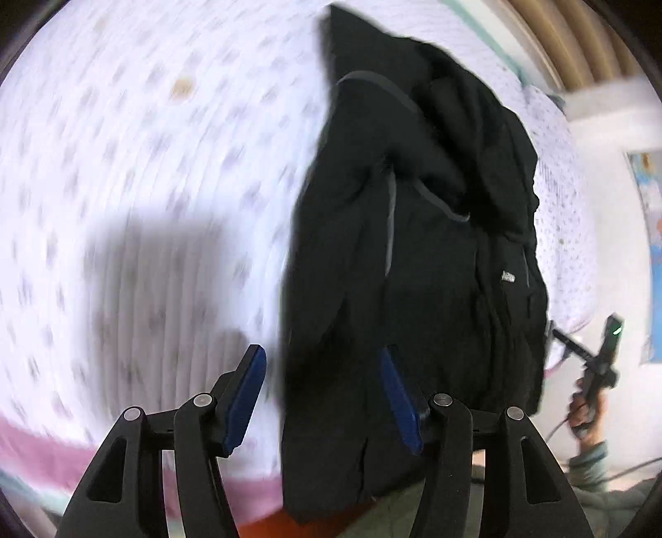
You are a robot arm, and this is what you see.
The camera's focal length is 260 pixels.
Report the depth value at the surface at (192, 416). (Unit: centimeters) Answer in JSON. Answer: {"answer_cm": 6.5}
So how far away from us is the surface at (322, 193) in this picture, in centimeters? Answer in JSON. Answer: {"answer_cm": 18.0}
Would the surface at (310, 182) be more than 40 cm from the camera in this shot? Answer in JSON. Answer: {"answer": false}
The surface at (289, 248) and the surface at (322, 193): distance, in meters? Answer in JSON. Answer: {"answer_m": 0.048}
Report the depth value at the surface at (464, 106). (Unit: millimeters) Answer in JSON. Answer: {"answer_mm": 191}
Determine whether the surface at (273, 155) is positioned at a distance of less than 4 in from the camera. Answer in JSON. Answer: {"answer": false}
